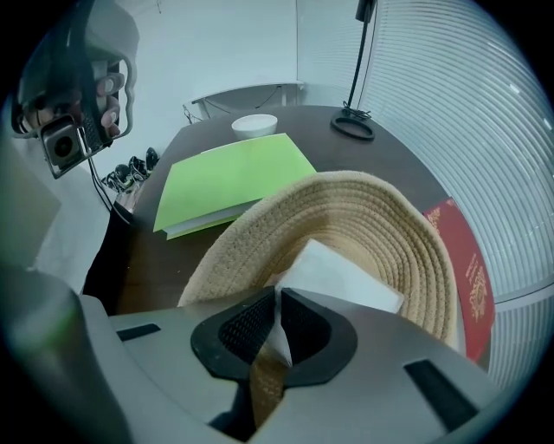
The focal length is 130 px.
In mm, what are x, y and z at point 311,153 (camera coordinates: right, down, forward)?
(68, -142, 242)

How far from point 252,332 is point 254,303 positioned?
2.2 cm

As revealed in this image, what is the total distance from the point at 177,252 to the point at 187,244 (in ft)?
0.062

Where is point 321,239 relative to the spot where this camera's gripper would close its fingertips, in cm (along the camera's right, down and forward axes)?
(5.3, -3.5, 2.7)

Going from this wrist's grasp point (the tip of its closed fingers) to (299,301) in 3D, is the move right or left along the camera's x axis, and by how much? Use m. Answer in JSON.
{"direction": "right", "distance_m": 0.022}

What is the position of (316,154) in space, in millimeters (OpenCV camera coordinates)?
(78, -138, 240)

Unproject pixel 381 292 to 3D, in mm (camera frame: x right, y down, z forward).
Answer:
(85, 57, 83)

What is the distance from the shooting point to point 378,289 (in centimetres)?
8.4

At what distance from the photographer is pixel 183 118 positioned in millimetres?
957

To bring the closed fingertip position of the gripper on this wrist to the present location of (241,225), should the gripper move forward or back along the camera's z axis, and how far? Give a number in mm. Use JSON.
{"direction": "back", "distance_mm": 38}

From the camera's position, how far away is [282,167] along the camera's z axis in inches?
6.72

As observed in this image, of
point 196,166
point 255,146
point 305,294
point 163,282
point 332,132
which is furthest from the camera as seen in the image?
point 332,132

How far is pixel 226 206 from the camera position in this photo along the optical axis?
143 millimetres

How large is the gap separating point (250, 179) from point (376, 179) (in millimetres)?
137

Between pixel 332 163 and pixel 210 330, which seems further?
pixel 332 163

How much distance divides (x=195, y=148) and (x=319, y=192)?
336mm

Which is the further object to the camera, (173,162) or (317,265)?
(173,162)

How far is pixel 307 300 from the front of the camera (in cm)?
7.9

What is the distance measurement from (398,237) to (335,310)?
3.33 inches

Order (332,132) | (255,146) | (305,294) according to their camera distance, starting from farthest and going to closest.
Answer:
1. (332,132)
2. (255,146)
3. (305,294)

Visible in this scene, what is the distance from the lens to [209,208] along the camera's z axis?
14.0 cm

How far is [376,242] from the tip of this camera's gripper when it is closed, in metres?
0.108

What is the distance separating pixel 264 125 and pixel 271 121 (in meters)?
0.018

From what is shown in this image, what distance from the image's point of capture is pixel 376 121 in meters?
0.441

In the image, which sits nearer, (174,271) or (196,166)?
(174,271)

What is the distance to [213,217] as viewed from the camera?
0.498 ft

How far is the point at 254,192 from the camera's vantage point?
0.149 m
